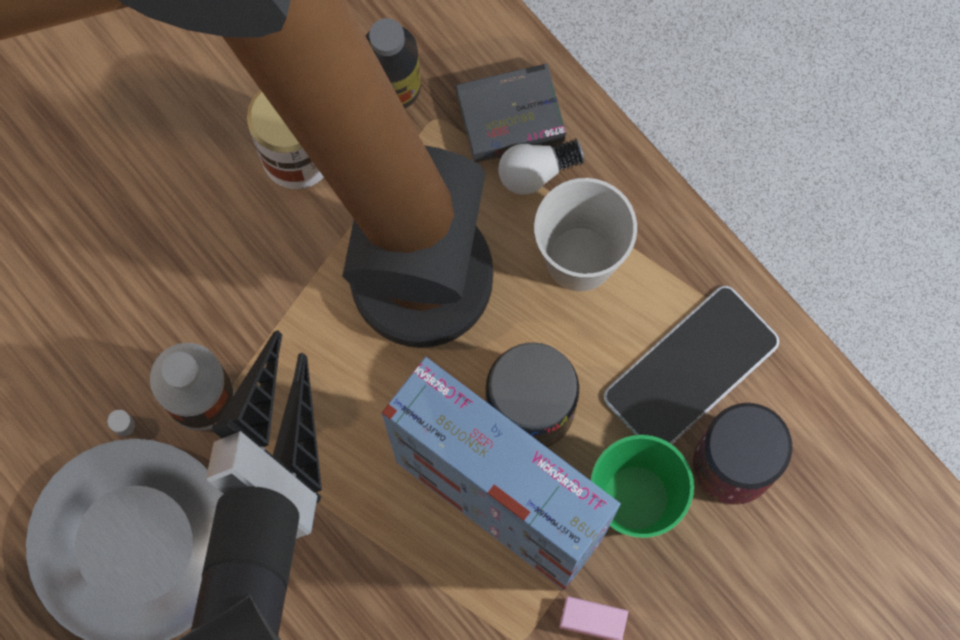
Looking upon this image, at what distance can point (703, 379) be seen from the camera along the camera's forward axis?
5.960ft

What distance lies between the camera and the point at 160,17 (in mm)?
1111

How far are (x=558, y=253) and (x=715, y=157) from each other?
2.480 ft

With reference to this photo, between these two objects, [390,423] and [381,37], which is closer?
[390,423]

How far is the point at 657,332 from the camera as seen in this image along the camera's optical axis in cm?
183.5

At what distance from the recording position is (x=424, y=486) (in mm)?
1805

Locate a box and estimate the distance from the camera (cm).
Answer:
(510, 112), 184.9 cm

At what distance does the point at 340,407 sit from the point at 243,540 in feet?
1.61

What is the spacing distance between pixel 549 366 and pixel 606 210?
16.7 cm

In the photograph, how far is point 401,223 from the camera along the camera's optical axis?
153.5 cm

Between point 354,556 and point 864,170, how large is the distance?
1.04m

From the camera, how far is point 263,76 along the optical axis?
123.1 centimetres

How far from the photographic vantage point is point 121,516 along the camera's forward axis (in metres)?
1.80

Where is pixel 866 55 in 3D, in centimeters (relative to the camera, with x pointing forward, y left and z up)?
(258.2, -49.3, 33.8)

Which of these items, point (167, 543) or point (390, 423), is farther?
point (167, 543)

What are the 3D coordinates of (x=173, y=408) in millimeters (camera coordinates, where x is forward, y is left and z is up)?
(1728, 262, -76)

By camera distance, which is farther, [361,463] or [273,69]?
[361,463]

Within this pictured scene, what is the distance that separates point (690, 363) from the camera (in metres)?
1.82
